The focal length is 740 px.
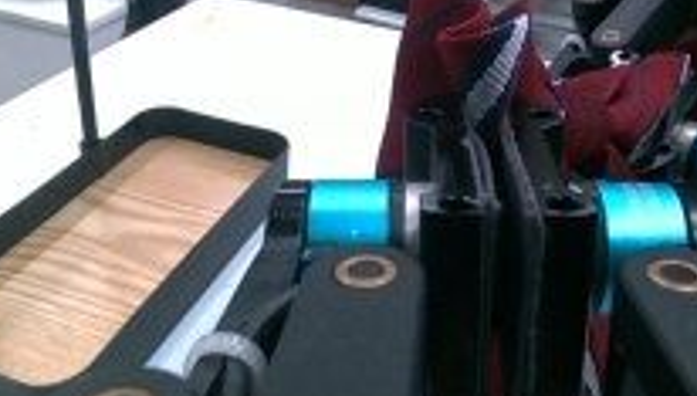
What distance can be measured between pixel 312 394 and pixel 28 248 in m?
0.35

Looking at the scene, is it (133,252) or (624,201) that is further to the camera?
(133,252)

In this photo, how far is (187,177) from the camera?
0.43 metres

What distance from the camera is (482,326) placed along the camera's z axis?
0.08 m

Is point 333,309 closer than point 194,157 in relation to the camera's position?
Yes

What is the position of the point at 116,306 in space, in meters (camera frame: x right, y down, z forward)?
(-0.103, 0.048, 0.347)

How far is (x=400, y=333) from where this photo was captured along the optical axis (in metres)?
0.06

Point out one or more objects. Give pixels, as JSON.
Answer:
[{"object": "tie", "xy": [468, 66]}]

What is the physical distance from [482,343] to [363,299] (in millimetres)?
23

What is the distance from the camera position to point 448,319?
0.08 meters

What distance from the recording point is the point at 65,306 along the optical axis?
0.34 metres

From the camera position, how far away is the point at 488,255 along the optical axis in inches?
3.16

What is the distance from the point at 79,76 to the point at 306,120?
0.16 m

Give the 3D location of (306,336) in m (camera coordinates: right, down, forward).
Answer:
(-0.003, 0.011, 0.063)

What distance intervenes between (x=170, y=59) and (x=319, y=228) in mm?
522

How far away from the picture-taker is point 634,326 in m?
0.07

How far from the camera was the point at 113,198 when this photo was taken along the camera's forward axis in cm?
41.0

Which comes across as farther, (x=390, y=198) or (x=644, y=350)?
(x=390, y=198)
